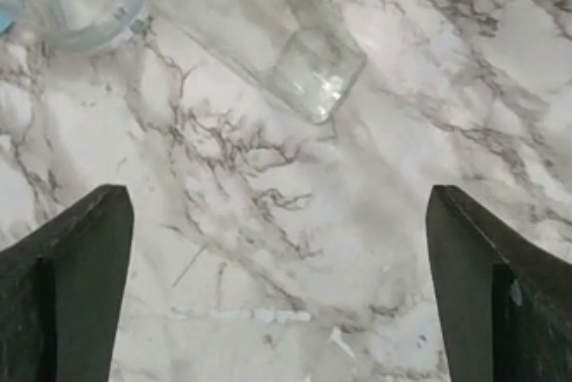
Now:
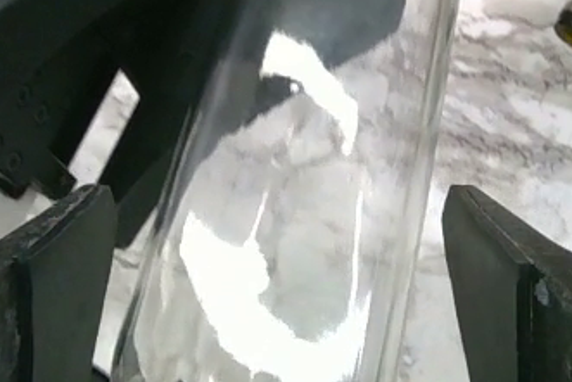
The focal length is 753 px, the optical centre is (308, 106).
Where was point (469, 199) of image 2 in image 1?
on the gripper
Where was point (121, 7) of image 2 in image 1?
out of view
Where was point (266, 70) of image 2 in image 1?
out of view
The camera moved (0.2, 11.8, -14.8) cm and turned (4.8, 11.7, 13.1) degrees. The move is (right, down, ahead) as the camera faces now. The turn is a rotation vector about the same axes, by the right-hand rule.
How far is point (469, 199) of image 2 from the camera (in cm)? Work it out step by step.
Same point in image 1: it moves with the camera, so can't triangulate
Depth ≈ 13.5 cm
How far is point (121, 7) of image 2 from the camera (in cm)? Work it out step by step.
Same point in image 1: out of view, so can't triangulate
Depth ≈ 22.2 cm
